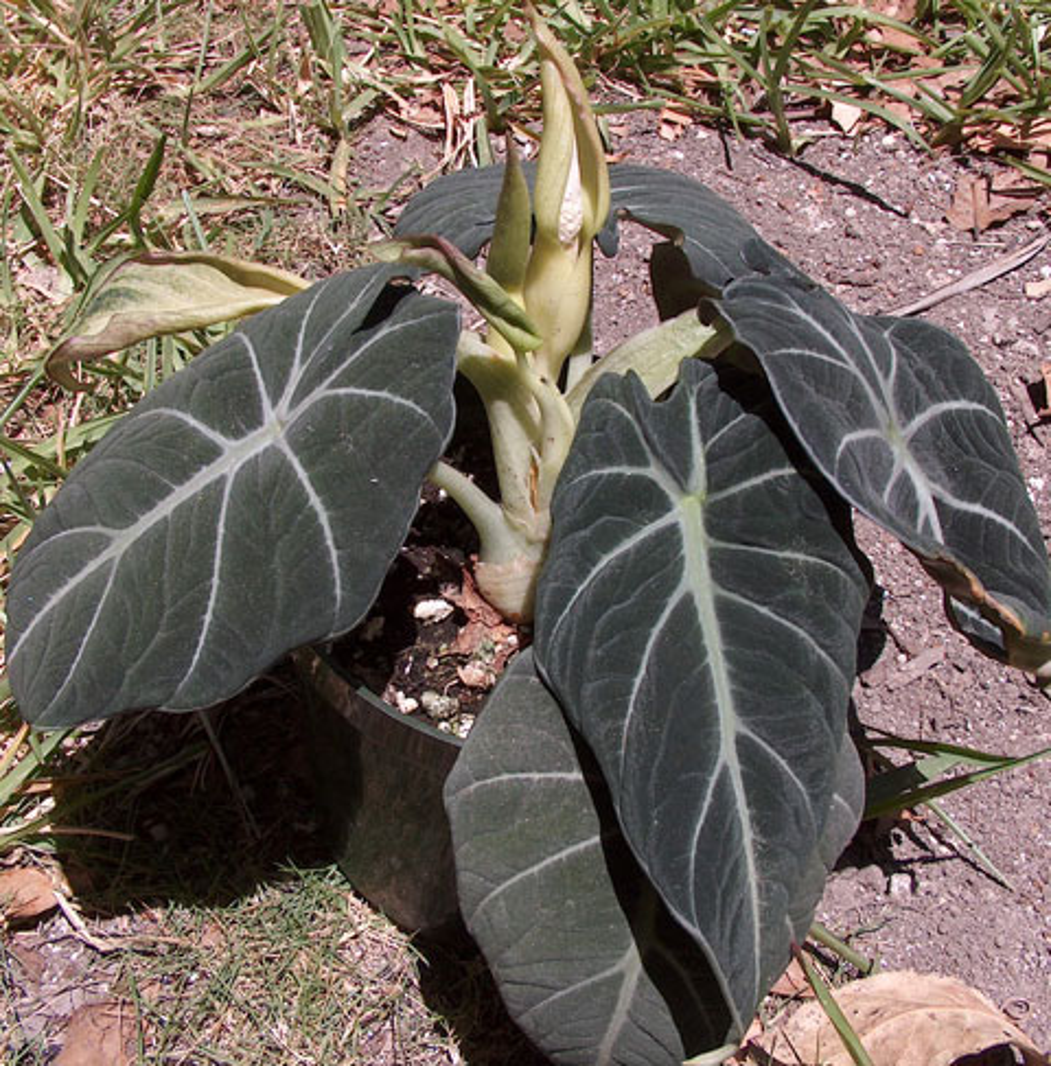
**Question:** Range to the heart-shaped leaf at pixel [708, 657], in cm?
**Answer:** about 46.2 cm

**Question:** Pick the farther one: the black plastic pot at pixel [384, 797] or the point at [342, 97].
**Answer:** the point at [342, 97]

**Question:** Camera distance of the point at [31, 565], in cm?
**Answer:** about 47.5 cm

